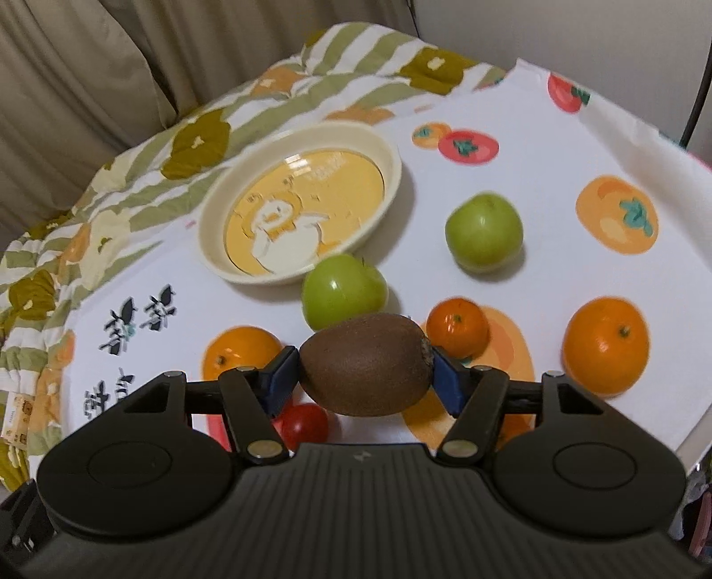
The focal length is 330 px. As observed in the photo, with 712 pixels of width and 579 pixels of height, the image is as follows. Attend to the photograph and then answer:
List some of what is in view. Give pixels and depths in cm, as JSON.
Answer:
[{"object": "cherry tomato", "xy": [305, 426], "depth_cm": 17.4}, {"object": "brown kiwi", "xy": [366, 365], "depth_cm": 12.0}, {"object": "cream plate", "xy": [209, 241], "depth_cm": 28.6}]

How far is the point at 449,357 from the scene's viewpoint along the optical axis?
0.12 metres

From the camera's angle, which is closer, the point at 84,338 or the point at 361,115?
the point at 84,338

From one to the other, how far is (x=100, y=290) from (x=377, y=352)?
43.0 centimetres

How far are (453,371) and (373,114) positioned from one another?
0.67 m

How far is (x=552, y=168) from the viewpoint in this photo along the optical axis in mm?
259

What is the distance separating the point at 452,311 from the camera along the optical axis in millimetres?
184

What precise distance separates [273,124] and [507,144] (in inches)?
24.12

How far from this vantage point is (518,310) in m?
0.20

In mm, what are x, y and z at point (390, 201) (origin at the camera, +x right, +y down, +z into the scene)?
(22, -53, 236)

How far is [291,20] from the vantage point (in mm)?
984

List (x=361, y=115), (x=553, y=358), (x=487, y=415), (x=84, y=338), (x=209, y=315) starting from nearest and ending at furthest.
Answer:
(x=487, y=415) → (x=553, y=358) → (x=209, y=315) → (x=84, y=338) → (x=361, y=115)

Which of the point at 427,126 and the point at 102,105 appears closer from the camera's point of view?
the point at 427,126

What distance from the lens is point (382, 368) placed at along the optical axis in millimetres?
119

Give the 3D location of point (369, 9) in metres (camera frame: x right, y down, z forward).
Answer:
(0.038, -1.089, 1.048)

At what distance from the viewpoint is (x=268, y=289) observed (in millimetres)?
265

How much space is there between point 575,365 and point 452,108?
1.026 feet

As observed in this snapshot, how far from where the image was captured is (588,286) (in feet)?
0.64
